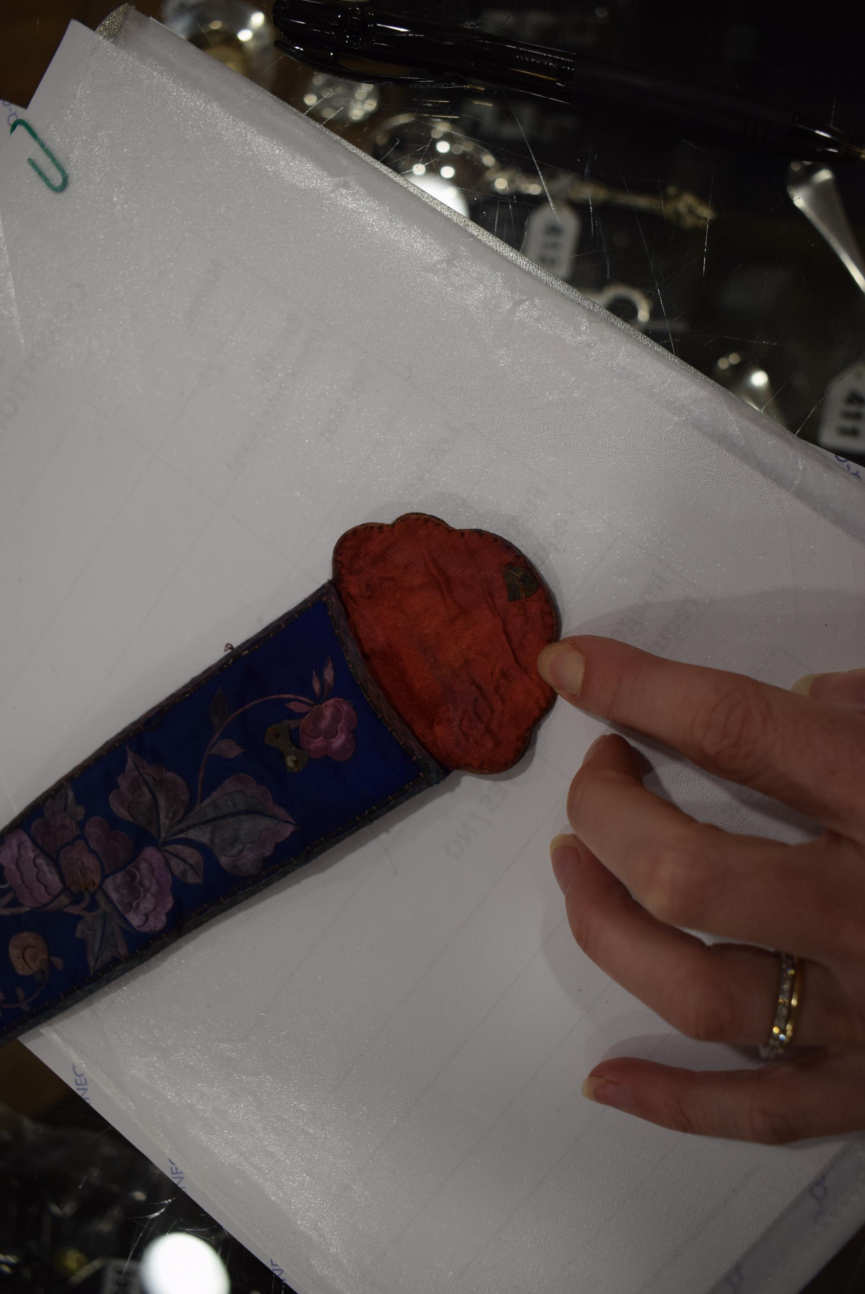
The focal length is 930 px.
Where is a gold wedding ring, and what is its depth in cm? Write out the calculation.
Pixel: (785, 1008)
Edge pixels: (774, 1058), (792, 954)
Apparent span = √((792 - 774)² + (1058 - 954)²) = 106 px
Real span ≈ 1.8 cm
Distance from the camera = focal length · real span / apparent span = 930 · 1.8 / 106 = 15.8 cm
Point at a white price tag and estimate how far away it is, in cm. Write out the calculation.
Pixel: (553, 238)
Edge pixels: (552, 273), (559, 202)
Apparent span = √((559 - 552)² + (273 - 202)²) = 71 px
Real span ≈ 1.6 cm
Distance from the camera = focal length · real span / apparent span = 930 · 1.6 / 71 = 21.0 cm
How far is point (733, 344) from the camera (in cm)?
20.2
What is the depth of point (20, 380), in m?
0.215
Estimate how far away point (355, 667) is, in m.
0.183
